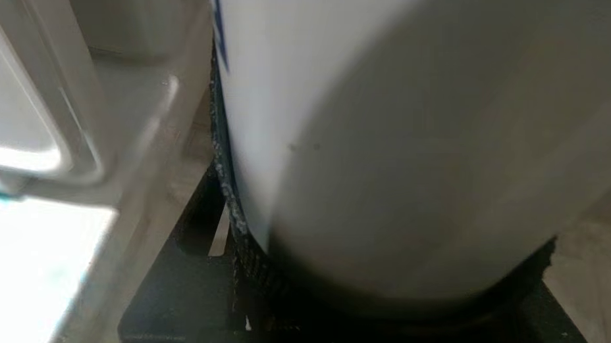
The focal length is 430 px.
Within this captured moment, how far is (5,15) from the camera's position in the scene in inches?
5.04

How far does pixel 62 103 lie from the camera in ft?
0.54

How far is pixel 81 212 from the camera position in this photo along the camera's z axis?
0.731 feet

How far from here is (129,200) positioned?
235 millimetres

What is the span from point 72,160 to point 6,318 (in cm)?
8.6

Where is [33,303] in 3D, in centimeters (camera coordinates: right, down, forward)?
(-13.2, 6.4, 20.1)

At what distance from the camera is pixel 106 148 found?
0.20m

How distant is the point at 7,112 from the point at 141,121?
84 millimetres

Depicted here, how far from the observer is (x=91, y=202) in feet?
0.74

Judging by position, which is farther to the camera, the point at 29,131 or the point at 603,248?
the point at 603,248

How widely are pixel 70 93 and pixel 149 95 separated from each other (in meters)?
0.08

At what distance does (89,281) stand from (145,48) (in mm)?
132

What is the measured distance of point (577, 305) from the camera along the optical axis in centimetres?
63.2

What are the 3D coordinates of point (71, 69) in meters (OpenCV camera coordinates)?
(-0.093, -0.041, 0.161)

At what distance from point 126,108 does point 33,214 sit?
76 mm

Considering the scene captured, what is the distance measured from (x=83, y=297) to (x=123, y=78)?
126mm

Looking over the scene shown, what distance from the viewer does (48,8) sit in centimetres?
14.1

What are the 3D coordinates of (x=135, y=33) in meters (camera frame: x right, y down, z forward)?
(-0.096, -0.078, 0.231)

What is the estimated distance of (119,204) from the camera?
226mm
